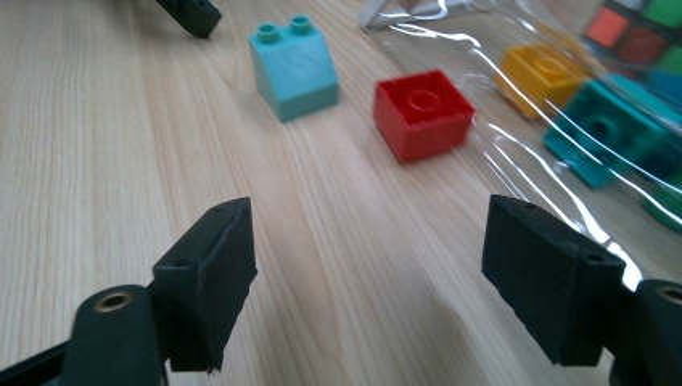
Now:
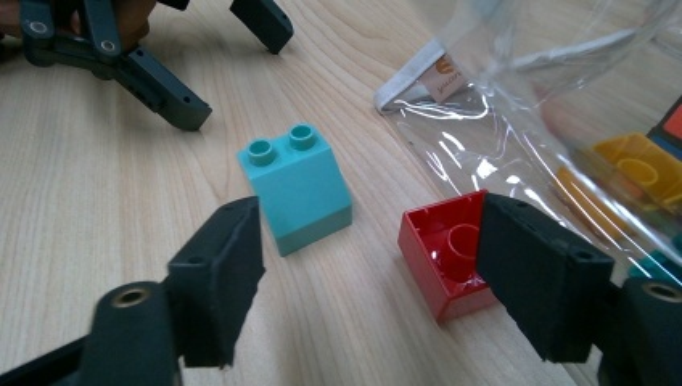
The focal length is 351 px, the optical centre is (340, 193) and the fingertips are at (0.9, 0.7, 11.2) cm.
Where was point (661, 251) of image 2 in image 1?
[563, 120]
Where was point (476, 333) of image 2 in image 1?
[431, 174]
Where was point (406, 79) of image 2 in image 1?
out of view
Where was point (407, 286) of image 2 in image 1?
[381, 147]
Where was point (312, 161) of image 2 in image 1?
[308, 45]
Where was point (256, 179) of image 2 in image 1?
[263, 52]
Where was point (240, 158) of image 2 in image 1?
[250, 38]
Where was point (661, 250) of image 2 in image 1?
[562, 119]
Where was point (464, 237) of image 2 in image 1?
[423, 99]
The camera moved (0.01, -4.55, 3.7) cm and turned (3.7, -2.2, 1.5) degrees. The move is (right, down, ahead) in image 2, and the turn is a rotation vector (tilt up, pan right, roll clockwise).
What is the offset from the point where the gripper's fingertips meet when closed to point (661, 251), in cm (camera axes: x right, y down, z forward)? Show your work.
In image 1: (563, 120)
Lens distortion: small
Without the rotation = (563, 120) rotated by (-3.7, 2.2, -1.5) degrees = (578, 136)
Disparity in y = 136 - 251 = -115 px
Pixels from centre = 136 - 193 = -57 px
Depth = (focal length * move down - pixels from centre * move ahead) / disparity = (351 * (-4.55) - (-57) * 3.7) / (-115) = (-1597.05 - (-210.9)) / (-115) = -1386.15 / (-115) = 12.1 cm
Right of the camera = (x - centre x) * depth / focal length = (661 - 340) * 12.1 / 351 = 11.1 cm
Down from the camera = (y - centre y) * depth / focal length = (251 - 193) * 12.1 / 351 = 2.0 cm
Offset = (right, down, depth) - fingertips = (11.1, 2.0, 12.1) - (0.9, 0.7, 11.2) = (10.2, 1.3, 0.9) cm
Between the fingers? no
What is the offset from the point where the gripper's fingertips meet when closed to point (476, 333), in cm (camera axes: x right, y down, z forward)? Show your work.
In image 1: (431, 174)
Lens distortion: small
Without the rotation = (431, 174) rotated by (-3.7, 2.2, -1.5) degrees = (445, 194)
Disparity in y = 194 - 333 = -139 px
Pixels from centre = 194 - 193 = 1 px
Depth = (focal length * move down - pixels from centre * move ahead) / disparity = (351 * (-4.55) - 1 * 3.7) / (-139) = (-1597.05 - 3.7) / (-139) = -1600.75 / (-139) = 11.5 cm
Right of the camera = (x - centre x) * depth / focal length = (476 - 340) * 11.5 / 351 = 4.5 cm
Down from the camera = (y - centre y) * depth / focal length = (333 - 193) * 11.5 / 351 = 4.6 cm
Offset = (right, down, depth) - fingertips = (4.5, 4.6, 11.5) - (0.9, 0.7, 11.2) = (3.6, 3.9, 0.3) cm
Between the fingers? no
